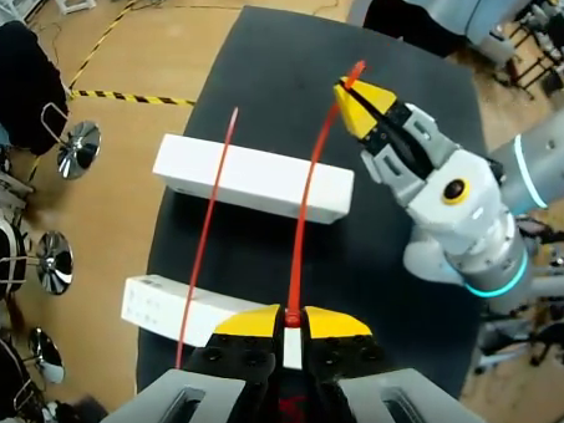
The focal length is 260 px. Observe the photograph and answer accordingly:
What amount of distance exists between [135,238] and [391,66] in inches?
50.57

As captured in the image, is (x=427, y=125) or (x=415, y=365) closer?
(x=427, y=125)

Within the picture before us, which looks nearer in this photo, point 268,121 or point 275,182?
point 275,182

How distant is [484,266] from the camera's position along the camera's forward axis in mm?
213

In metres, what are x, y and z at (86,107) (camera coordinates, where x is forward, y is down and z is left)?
(1.290, -0.653, 1.308)

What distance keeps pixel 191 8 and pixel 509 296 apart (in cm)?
230.8

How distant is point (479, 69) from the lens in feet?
5.100

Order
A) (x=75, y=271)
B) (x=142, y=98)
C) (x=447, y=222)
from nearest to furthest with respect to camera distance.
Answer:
(x=447, y=222)
(x=75, y=271)
(x=142, y=98)

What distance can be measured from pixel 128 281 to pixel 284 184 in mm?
253

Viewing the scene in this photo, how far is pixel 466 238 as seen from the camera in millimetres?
188

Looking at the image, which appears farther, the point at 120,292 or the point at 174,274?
the point at 120,292

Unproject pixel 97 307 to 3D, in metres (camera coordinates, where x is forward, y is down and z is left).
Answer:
(1.087, 0.528, 0.983)

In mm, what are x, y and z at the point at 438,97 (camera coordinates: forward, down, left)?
(529, -280, -390)

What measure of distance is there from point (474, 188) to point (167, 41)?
192.6cm

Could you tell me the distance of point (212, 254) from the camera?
43.1cm

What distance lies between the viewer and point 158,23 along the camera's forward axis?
1.445 meters

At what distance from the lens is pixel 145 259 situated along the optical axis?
3.791 ft

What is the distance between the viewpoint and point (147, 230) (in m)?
1.182

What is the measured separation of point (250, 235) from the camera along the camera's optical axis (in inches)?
17.35

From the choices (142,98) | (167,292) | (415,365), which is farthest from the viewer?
(142,98)

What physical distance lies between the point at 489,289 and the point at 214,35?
6.147ft

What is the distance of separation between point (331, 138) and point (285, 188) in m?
0.197

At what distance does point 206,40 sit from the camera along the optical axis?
141.6 cm
